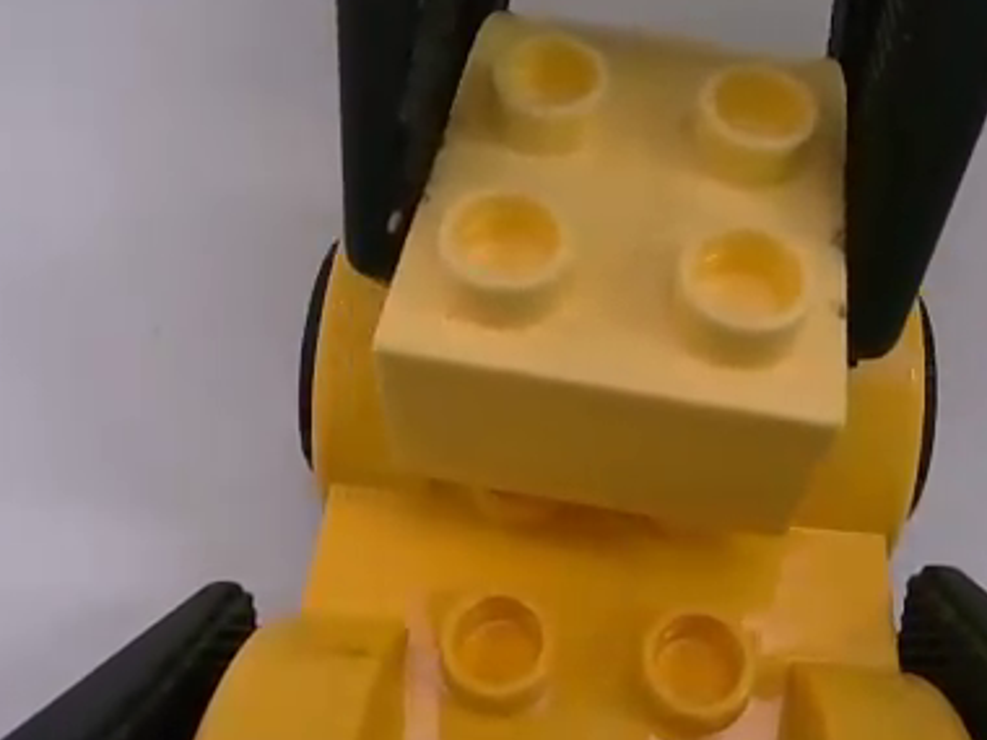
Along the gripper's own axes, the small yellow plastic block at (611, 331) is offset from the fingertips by 0.2 cm to the right, 3.7 cm up and 0.7 cm back.
